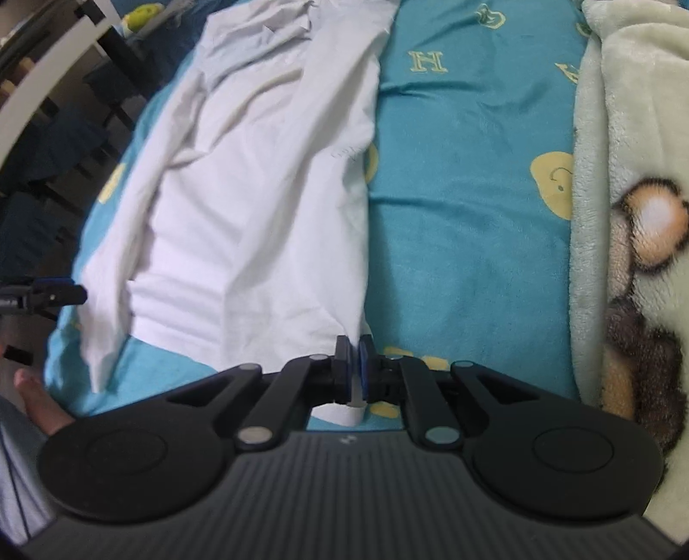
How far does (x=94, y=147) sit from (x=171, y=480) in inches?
55.76

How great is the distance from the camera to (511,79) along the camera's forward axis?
0.949 ft

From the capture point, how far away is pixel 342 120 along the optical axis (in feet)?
0.876

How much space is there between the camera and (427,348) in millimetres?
199

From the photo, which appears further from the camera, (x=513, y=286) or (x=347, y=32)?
(x=347, y=32)

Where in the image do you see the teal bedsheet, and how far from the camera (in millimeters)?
[464, 207], 231 millimeters

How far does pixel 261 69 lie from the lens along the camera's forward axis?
34.3 cm

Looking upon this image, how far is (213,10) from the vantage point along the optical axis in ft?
2.312

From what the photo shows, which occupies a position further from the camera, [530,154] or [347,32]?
[347,32]

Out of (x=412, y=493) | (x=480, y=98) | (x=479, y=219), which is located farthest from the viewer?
(x=480, y=98)

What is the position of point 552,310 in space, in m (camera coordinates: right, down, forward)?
(0.142, 0.031, 0.192)

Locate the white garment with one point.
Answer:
(268, 180)

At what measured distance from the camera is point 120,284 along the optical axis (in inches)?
10.25

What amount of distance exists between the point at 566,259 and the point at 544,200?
0.055 m

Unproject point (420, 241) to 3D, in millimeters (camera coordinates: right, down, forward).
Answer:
(51, -18, 227)

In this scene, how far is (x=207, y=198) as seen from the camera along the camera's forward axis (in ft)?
0.902

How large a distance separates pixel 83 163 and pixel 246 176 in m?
1.560

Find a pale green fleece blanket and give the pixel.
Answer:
[638,172]

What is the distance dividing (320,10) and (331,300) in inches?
17.04

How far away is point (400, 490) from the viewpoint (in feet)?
0.138
